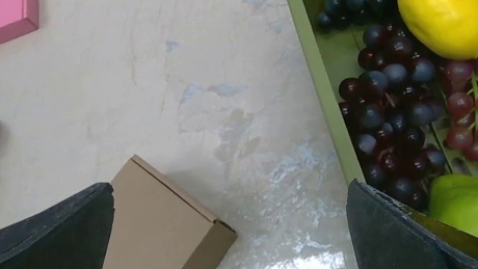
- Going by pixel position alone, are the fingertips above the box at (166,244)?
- Yes.
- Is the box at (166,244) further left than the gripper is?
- Yes
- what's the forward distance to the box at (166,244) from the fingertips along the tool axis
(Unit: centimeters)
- 6.1 cm in the pointing direction.
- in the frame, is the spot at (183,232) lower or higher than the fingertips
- The spot at (183,232) is lower in the frame.
